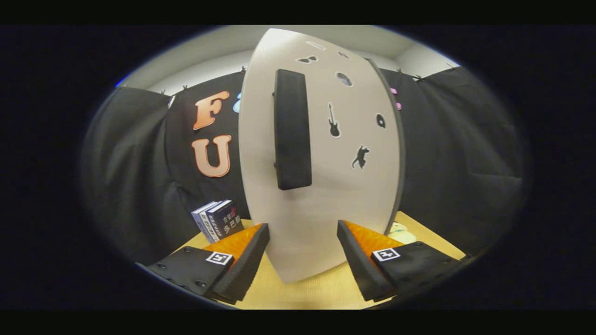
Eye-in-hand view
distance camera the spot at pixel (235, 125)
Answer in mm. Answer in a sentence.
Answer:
The depth of the spot at pixel (235, 125) is 859mm.
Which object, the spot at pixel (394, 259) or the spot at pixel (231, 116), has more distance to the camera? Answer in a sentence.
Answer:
Given the spot at pixel (394, 259) and the spot at pixel (231, 116), the farther one from the lens is the spot at pixel (231, 116).
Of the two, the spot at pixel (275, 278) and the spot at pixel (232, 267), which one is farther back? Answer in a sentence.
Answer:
Of the spot at pixel (275, 278) and the spot at pixel (232, 267), the one sitting further away is the spot at pixel (275, 278).
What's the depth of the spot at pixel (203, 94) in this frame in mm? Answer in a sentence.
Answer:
Relative to the camera, the spot at pixel (203, 94) sits at a depth of 815mm.
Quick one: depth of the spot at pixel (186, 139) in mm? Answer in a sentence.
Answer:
The spot at pixel (186, 139) sits 881mm from the camera.
